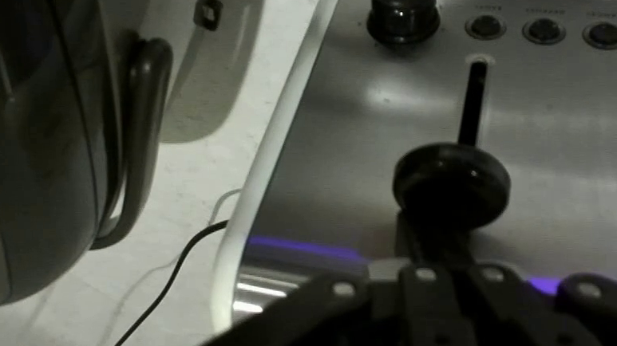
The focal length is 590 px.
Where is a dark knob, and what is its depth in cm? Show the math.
Pixel: (405, 13)
Endpoints: (371, 10), (437, 10)
Apparent span = 437 - 371 = 66 px
Real span ~ 2.6 cm
Distance = focal length * real span / apparent span = 590 * 2.6 / 66 = 23.2 cm
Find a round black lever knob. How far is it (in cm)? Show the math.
Pixel: (451, 178)
Endpoints: (394, 177), (509, 195)
Apparent span = sqrt((509 - 394)**2 + (195 - 177)**2) = 116 px
Real span ~ 3.2 cm
Distance = focal length * real span / apparent span = 590 * 3.2 / 116 = 16.3 cm
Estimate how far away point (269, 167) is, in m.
0.21
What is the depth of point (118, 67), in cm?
18.6
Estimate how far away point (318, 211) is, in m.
0.20
